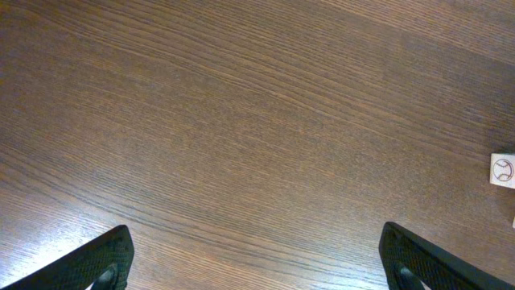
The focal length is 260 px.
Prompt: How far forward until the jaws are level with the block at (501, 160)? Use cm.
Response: 14.6 centimetres more.

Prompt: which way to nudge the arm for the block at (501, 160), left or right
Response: Right, no doubt.

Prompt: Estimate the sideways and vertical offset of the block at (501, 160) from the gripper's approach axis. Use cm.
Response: You'd move 23.4 centimetres to the right and 5.0 centimetres down.

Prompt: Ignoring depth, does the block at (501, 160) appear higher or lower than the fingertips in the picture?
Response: The block at (501, 160) is higher in the picture.

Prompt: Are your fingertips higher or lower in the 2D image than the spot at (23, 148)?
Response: The fingertips are lower in the 2D image.

